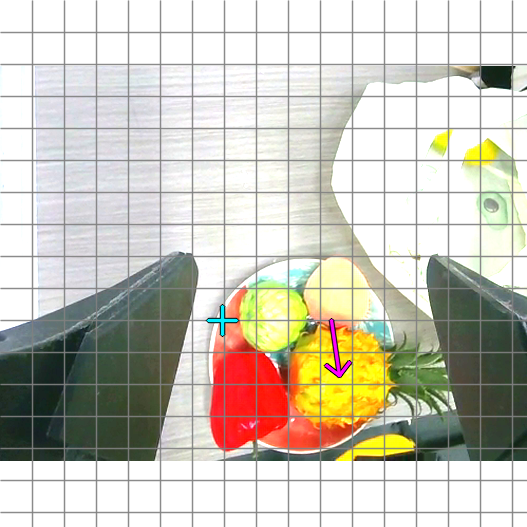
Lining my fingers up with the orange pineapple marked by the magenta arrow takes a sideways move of 2.3 centimetres right.
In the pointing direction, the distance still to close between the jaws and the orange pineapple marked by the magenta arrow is 5.1 centimetres.
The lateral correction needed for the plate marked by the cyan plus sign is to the left.
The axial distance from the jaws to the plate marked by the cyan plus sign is 12.3 centimetres.
